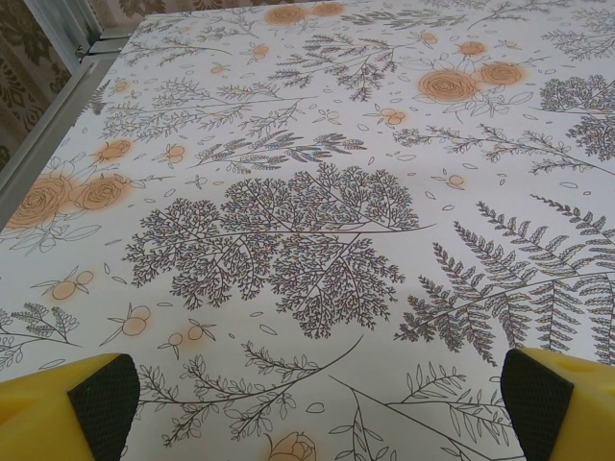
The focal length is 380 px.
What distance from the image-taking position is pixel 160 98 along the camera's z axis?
288 mm

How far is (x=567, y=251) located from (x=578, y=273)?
0.012 meters

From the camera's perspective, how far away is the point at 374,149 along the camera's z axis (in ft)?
0.759

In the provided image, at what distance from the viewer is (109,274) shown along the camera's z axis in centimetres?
19.3

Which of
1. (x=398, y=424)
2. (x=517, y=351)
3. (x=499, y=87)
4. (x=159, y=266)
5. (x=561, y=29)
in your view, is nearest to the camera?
(x=517, y=351)

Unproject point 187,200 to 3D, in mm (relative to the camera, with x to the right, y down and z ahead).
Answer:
(-72, -18, 220)

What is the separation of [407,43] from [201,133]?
0.183 meters

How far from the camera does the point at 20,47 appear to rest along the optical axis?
34.9 cm

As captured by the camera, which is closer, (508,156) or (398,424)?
(398,424)

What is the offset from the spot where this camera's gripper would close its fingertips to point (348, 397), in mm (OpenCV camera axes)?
(13, 31, 54)

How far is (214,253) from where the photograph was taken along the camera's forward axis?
0.195 meters

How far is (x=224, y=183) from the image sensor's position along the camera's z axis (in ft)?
0.739

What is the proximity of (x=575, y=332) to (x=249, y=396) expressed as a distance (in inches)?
5.41

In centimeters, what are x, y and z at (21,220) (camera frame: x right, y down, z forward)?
(-17.3, -0.6, 22.2)

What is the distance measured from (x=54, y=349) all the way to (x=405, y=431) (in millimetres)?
158

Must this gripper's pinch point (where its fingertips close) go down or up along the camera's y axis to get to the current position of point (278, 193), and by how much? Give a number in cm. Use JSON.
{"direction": "up", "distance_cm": 5.6}

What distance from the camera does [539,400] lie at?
78 millimetres

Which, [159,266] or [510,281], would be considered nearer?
[510,281]

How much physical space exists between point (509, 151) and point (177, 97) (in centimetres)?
23.7

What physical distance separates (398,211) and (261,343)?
9.8 cm

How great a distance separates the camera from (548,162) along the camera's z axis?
0.696ft

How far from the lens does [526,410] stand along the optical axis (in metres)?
0.083

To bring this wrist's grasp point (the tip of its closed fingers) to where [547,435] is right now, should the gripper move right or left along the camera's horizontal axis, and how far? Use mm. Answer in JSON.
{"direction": "right", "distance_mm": 47}

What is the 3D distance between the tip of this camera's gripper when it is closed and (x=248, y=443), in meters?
0.071

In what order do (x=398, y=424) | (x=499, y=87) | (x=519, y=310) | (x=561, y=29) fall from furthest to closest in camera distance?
(x=561, y=29), (x=499, y=87), (x=519, y=310), (x=398, y=424)

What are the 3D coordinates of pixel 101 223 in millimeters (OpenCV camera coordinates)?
(-121, -5, 215)
